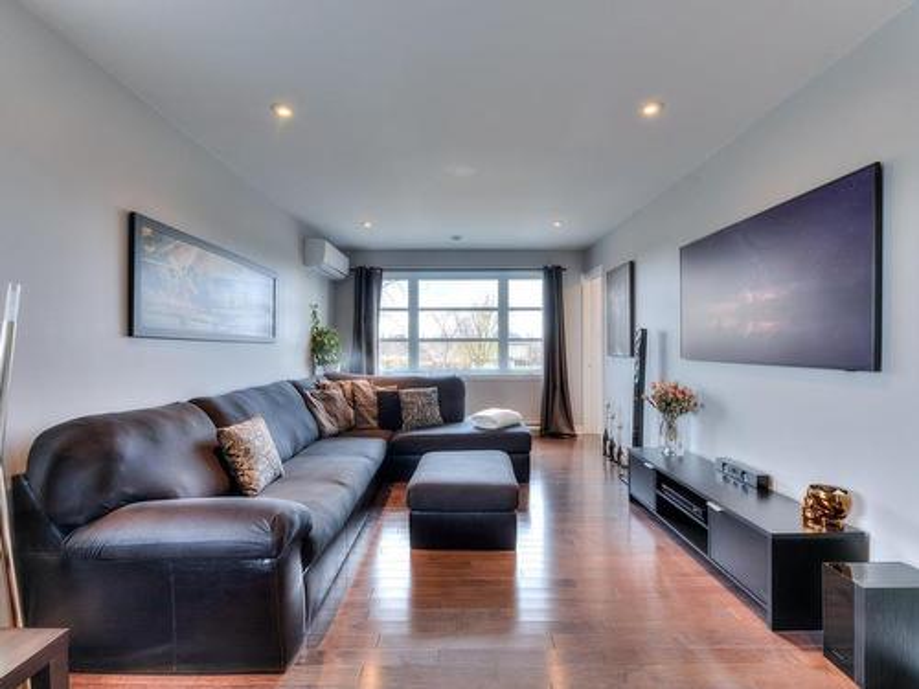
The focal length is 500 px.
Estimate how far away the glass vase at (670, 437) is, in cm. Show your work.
Edge pixels: (671, 418), (673, 457)
True size ≈ 27.9 cm
Size in the image = √((673 − 671)² + (457 − 418)²) = 39 px
Depth = focal length × true size / size in the image = 500 × 27.9 / 39 = 357.7 cm
